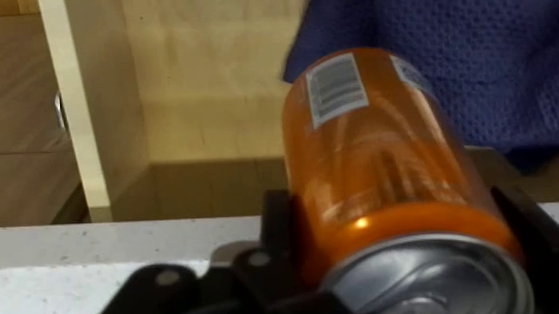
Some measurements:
Looking at this photo, is the purple-blue cloth at <463, 12> farther from the camera than the can at <381, 123>? True or false?
True.

What's the depth to the point at <145, 97> (centimeters)? A rough figure will do.
40 cm.

What's the spatial distance between the point at <145, 97> and the purple-blue cloth at <463, 12> (centimeters)? A rough figure will do.
21 cm.

I'd like to know which is nearer the camera: the point at <444, 154> or the point at <60, 183>.
The point at <444, 154>.

How far is the point at <150, 84> from where the picture was taken (centimeters)? A rough figure will do.
40 cm.

Please determine how far apart the point at <380, 263> and the can at <381, 123> are. (Unit: centimeters) A rough figure will do.
5 cm.

